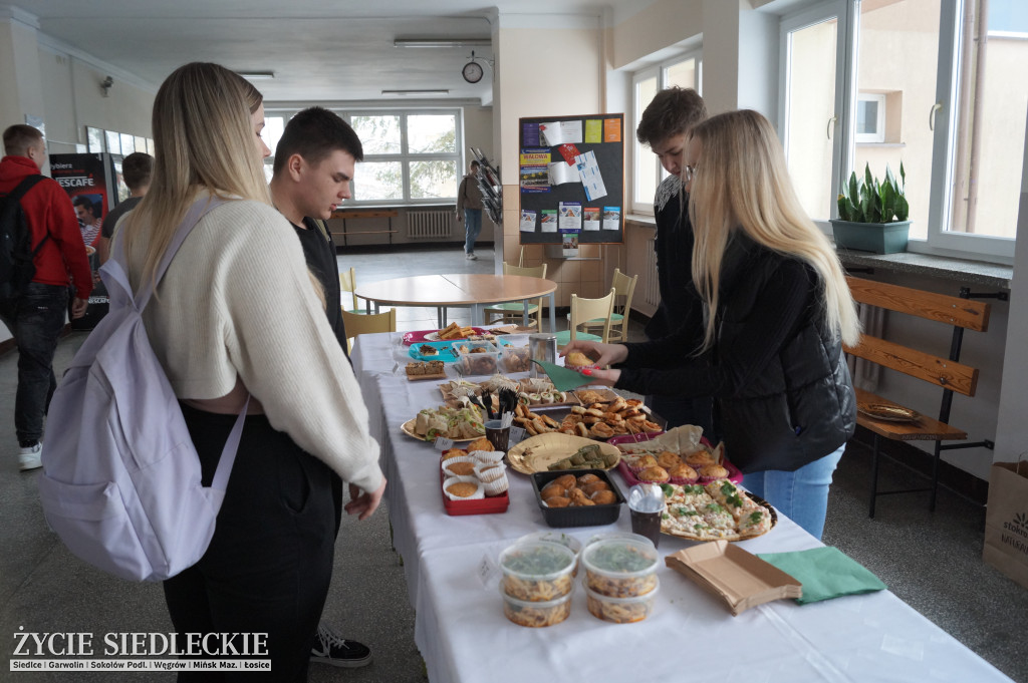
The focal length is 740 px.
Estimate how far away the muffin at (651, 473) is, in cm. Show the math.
Endpoints: (637, 474), (669, 475)
True span ≈ 6.9 cm
Span in the image = √((669 - 637)² + (475 - 474)²) = 32 px
Depth = focal length · true span / span in the image = 740 · 6.9 / 32 = 159.6 cm
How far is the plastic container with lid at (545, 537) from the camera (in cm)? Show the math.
Endpoints: (516, 540), (577, 574)
True span ≈ 11.9 cm
Span in the image = √((577 - 516)² + (574 - 540)²) = 70 px
Depth = focal length · true span / span in the image = 740 · 11.9 / 70 = 125.8 cm
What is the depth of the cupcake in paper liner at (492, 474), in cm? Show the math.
Endpoints: (475, 473), (505, 471)
True span ≈ 6.4 cm
Span in the image = √((505 - 475)² + (473 - 471)²) = 30 px
Depth = focal length · true span / span in the image = 740 · 6.4 / 30 = 157.9 cm
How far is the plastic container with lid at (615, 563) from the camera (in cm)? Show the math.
Endpoints: (581, 564), (659, 564)
True span ≈ 12.2 cm
Span in the image = 659 - 581 = 78 px
Depth = focal length · true span / span in the image = 740 · 12.2 / 78 = 115.7 cm
